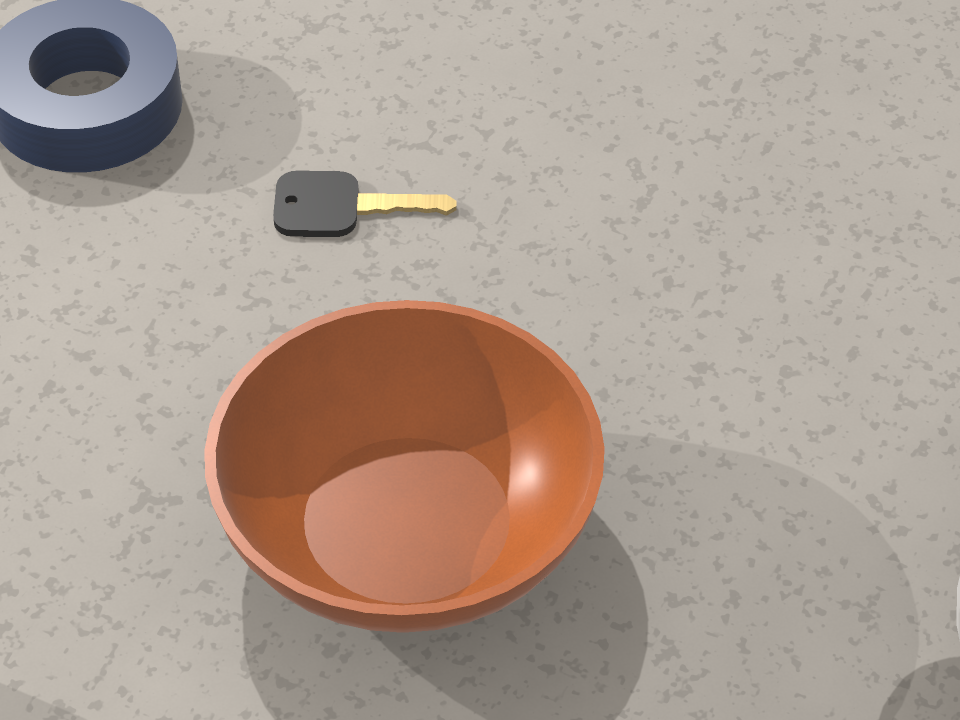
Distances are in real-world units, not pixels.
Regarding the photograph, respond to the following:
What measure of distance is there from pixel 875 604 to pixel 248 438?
0.581ft

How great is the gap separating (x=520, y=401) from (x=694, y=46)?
7.01 inches

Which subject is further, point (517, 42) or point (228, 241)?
point (517, 42)

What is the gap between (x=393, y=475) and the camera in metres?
0.682

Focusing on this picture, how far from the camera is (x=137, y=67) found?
2.520 feet

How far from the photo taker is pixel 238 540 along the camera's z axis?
629mm

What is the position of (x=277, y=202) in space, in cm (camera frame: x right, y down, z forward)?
(-6.3, -4.9, 75.2)

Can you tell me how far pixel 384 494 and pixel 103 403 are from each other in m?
0.090

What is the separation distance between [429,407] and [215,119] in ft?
0.477

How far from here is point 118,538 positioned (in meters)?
0.672

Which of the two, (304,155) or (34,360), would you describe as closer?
(34,360)

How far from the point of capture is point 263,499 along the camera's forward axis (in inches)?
26.22

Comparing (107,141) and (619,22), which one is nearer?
(107,141)

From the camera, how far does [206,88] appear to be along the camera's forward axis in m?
0.789

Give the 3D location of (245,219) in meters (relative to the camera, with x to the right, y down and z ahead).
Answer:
(-0.073, -0.043, 0.751)

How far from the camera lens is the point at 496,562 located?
0.662 m

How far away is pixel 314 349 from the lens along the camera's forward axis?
681 mm

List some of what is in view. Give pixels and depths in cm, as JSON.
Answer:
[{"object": "key", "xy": [339, 203], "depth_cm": 75.2}]
